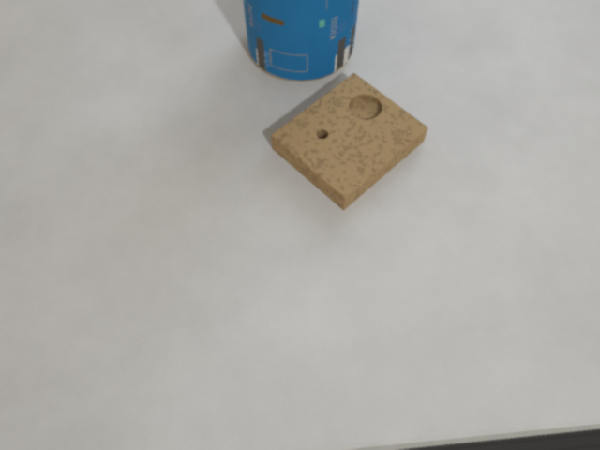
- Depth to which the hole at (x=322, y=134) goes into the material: 0.8cm
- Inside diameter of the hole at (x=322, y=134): 0.7cm
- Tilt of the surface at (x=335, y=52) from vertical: 0 degrees
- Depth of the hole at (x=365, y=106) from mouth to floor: 0.4cm
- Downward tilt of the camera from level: 62 degrees
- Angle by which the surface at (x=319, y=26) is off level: 90 degrees
